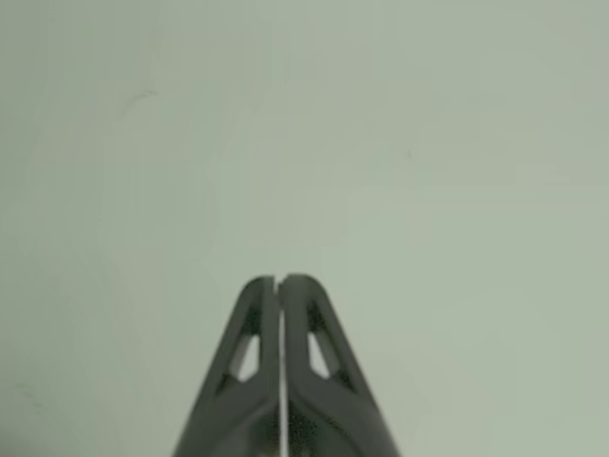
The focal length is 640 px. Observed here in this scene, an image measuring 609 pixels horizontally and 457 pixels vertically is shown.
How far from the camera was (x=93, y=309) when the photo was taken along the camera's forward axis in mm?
678

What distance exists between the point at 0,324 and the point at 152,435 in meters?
0.227

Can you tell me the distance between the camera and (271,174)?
0.605m

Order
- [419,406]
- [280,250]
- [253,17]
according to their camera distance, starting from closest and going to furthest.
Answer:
1. [253,17]
2. [280,250]
3. [419,406]

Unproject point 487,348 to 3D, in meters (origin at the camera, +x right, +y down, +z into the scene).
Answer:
(0.200, 0.132, 0.710)

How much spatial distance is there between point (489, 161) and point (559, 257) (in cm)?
13.4

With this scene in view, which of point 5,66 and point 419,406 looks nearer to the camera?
point 5,66

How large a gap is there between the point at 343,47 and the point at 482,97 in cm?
13.1

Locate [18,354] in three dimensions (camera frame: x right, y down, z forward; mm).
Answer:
(-326, 144, 706)

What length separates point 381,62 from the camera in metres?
0.557

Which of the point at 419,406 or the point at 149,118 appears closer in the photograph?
the point at 149,118

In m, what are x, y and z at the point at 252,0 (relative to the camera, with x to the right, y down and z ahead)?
(-0.044, -0.188, 0.529)

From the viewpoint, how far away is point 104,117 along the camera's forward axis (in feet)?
1.884

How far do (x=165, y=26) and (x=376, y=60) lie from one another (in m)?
0.181

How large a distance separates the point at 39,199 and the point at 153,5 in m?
0.223

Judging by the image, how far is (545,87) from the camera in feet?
1.870

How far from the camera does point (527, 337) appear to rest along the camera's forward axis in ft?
2.307

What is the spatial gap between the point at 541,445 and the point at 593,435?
0.201 feet

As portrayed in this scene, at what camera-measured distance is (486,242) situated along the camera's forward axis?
0.646m

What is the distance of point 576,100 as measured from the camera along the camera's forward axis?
0.576 meters

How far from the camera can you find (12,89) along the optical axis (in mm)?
559

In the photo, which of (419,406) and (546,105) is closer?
(546,105)

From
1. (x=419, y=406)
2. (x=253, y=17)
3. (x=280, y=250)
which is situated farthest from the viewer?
(x=419, y=406)
